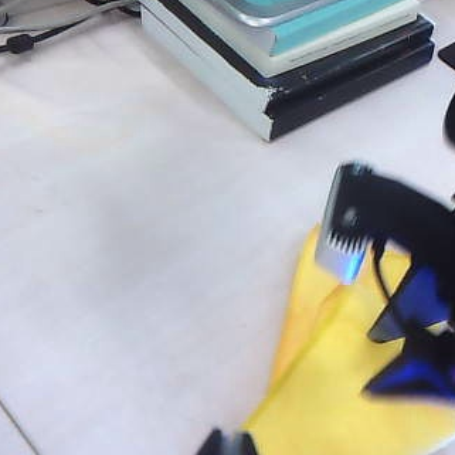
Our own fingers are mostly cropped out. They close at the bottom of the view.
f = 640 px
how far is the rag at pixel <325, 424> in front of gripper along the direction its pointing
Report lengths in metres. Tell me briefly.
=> 0.236 meters along the approach axis.
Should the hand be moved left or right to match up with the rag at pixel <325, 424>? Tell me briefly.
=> Looks like right.
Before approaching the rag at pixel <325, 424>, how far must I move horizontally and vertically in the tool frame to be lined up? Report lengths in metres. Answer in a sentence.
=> Move 0.029 meters right and 0.271 meters down.
